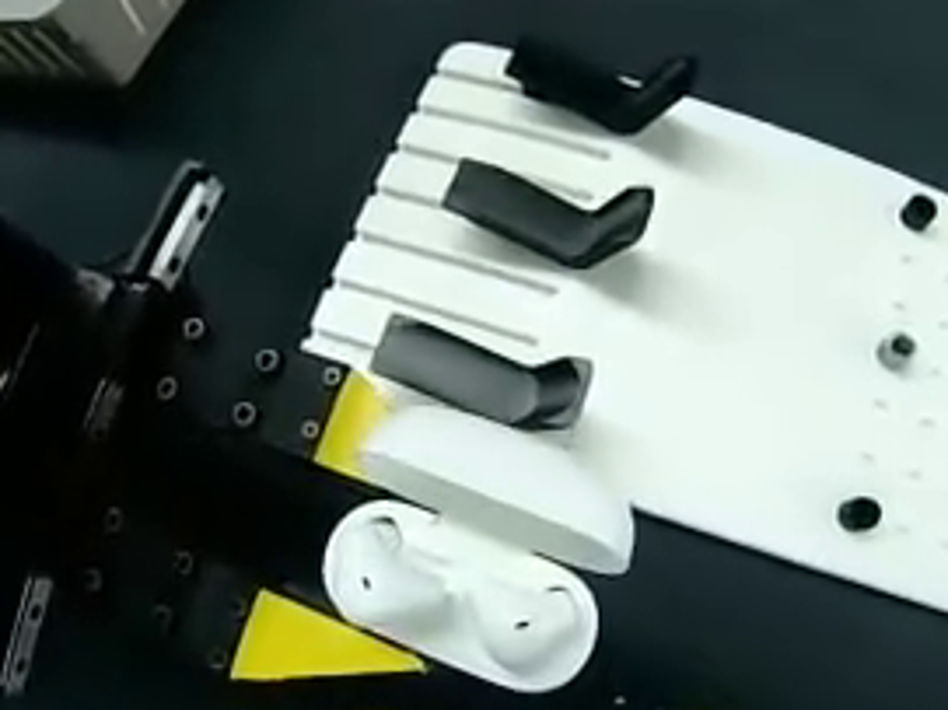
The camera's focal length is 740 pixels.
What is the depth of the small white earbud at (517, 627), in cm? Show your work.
Real size ≈ 1.6 cm
Opposite edges: (477, 627), (575, 627)
Apparent size = 575 - 477 = 98 px
Depth = focal length × real size / apparent size = 740 × 1.6 / 98 = 12.1 cm
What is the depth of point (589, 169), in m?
0.261
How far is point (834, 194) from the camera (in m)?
0.254
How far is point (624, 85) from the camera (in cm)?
24.5
